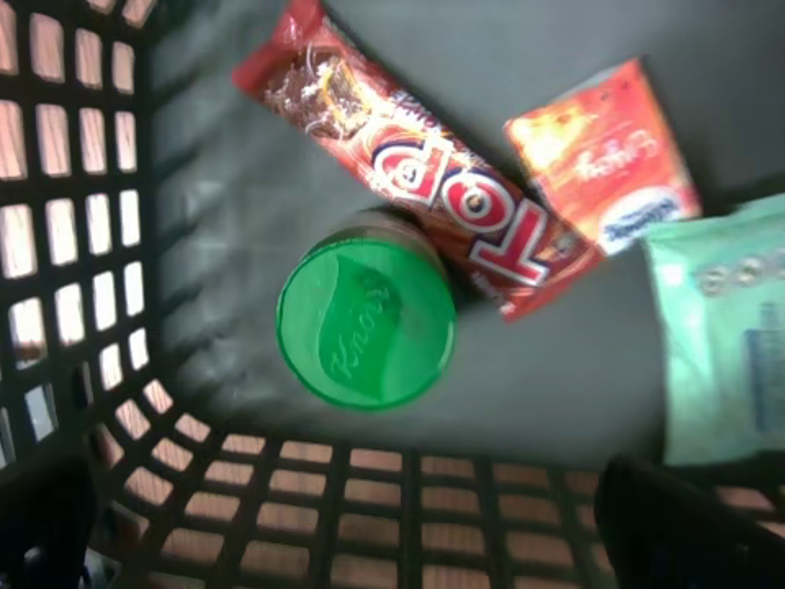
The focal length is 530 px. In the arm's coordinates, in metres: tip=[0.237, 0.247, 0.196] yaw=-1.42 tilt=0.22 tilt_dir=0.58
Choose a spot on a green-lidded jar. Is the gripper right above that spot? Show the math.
Green-lidded jar: pixel (363, 316)
Going straight down, the gripper lands at: (358, 352)
Gap right in the image: about 0.002 m
Gap up in the image: about 0.011 m
Image right, in the arm's axes = (cos(yaw), sin(yaw)) = (cos(-1.42), sin(-1.42)) = (0.150, -0.989)
Image up, in the arm's axes = (-sin(yaw), cos(yaw)) = (0.989, 0.150)
Move = gap right * image right + gap up * image up = 0.002 * (0.150, -0.989) + 0.011 * (0.989, 0.150) = (0.011, 0.000) m
Target = tip + move = (0.237, 0.247) + (0.011, 0.000) = (0.248, 0.247) m
Length of the move = sqrt(0.011^2 + 0.000^2) = 0.011 m
Lined up (within 0.02 m)? 0.011 < 0.02, so yes
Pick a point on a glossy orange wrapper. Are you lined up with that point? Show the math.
Glossy orange wrapper: pixel (592, 141)
Going straight down, the gripper lands at: (358, 352)
Gap right in the image: about 0.090 m
Gap up in the image: about 0.063 m
Image right, in the arm's axes = (cos(yaw), sin(yaw)) = (cos(-1.42), sin(-1.42)) = (0.150, -0.989)
Image up, in the arm's axes = (-sin(yaw), cos(yaw)) = (0.989, 0.150)
Move = gap right * image right + gap up * image up = 0.090 * (0.150, -0.989) + 0.063 * (0.989, 0.150) = (0.076, -0.080) m
Target = tip + move = (0.237, 0.247) + (0.076, -0.080) = (0.313, 0.167) m
Length of the move = sqrt(0.076^2 + (-0.080)^2) = 0.110 m
Lined up (within 0.02 m)? 0.110 >= 0.02, so no
